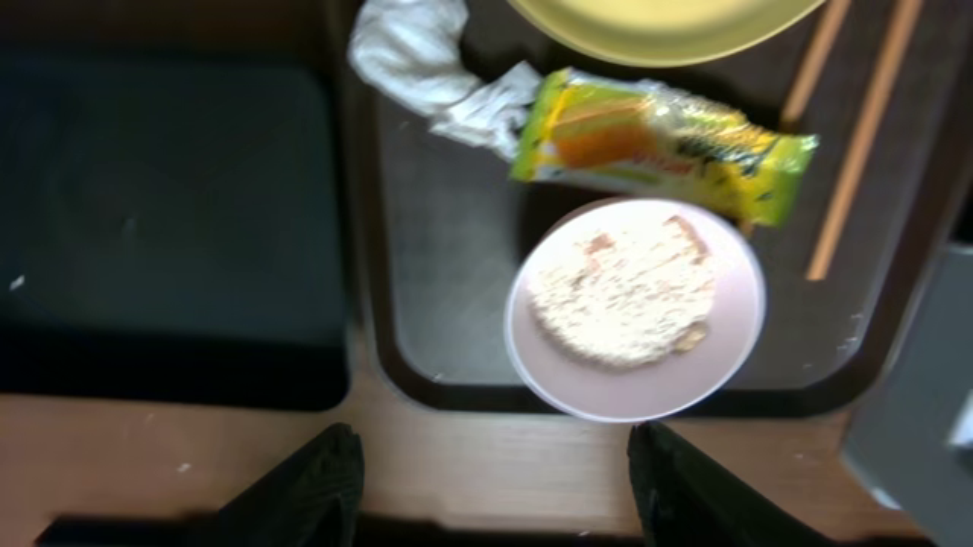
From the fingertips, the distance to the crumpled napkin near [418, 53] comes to 176 mm.
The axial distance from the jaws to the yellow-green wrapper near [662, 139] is 171 mm.
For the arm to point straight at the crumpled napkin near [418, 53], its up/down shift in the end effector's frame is 64 mm up.
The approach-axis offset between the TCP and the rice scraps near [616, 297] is 164 mm.
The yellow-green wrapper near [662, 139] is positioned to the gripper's right.
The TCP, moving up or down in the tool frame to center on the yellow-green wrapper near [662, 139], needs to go 26 mm up.
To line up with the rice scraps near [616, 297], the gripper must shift right.
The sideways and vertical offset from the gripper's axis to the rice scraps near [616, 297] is 69 mm right and 56 mm down.
